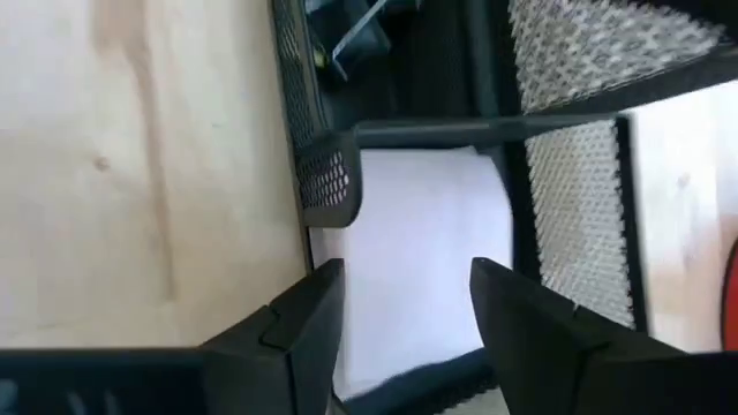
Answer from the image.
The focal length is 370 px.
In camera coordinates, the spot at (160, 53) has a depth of 11 cm.
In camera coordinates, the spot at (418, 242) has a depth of 14 cm.
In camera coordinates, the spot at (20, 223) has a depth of 9 cm.
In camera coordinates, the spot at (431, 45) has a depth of 14 cm.
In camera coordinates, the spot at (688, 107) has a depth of 23 cm.
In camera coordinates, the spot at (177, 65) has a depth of 11 cm.
